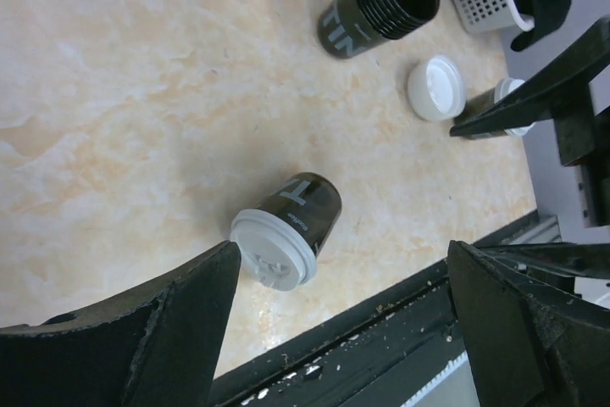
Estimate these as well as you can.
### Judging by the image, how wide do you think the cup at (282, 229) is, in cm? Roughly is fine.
8 cm.

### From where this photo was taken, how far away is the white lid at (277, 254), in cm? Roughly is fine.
32 cm.

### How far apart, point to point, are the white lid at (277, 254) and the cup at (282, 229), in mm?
24 mm.

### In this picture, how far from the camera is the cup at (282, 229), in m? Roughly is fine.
0.31 m.

